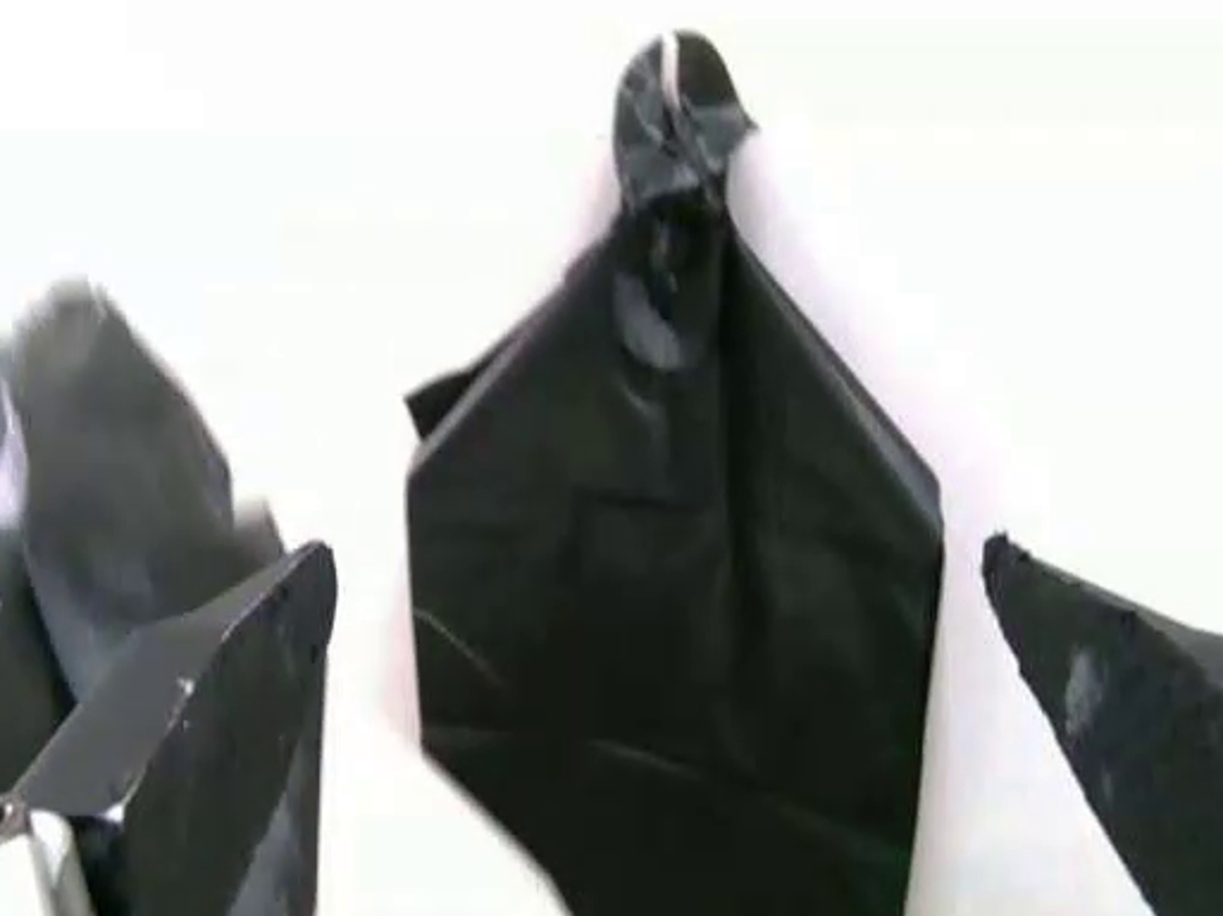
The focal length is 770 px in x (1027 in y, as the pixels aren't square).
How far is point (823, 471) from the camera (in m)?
0.381
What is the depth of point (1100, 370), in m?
0.355
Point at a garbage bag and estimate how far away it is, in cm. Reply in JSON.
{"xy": [675, 530], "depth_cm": 42.0}
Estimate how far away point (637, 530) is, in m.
0.429
